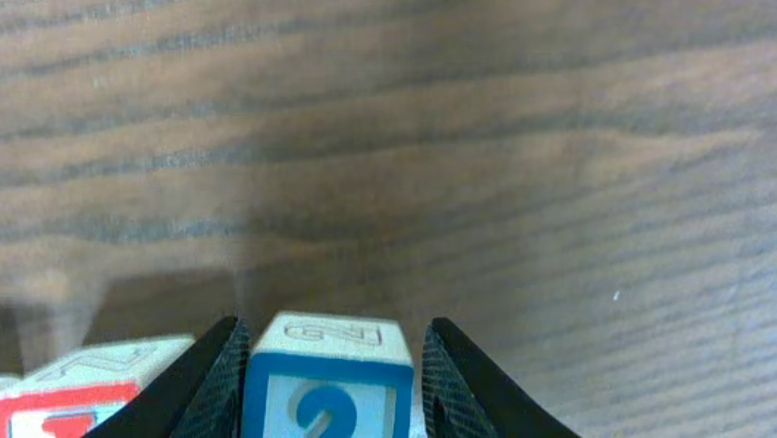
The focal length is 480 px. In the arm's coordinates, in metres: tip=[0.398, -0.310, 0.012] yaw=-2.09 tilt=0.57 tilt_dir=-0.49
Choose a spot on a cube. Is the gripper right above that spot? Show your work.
Cube: at (329, 374)
Going straight down, the gripper lands at: (325, 343)
Error right in the image ≈ 0.001 m
Error up in the image ≈ -0.002 m
Image right, in the arm's axes = (cos(yaw), sin(yaw)) = (cos(-2.09), sin(-2.09)) = (-0.496, -0.868)
Image up, in the arm's axes = (-sin(yaw), cos(yaw)) = (0.868, -0.496)
Move = error right · image right + error up · image up = 0.001 · (-0.496, -0.868) + (-0.002) · (0.868, -0.496) = (-0.002, 0.000) m
Goal = tip + move = (0.398, -0.310) + (-0.002, 0.000) = (0.396, -0.310) m
Distance to move = √((-0.002)² + 0.000²) = 0.002 m
Lined up (within 0.02 m)? 0.002 < 0.02, so yes
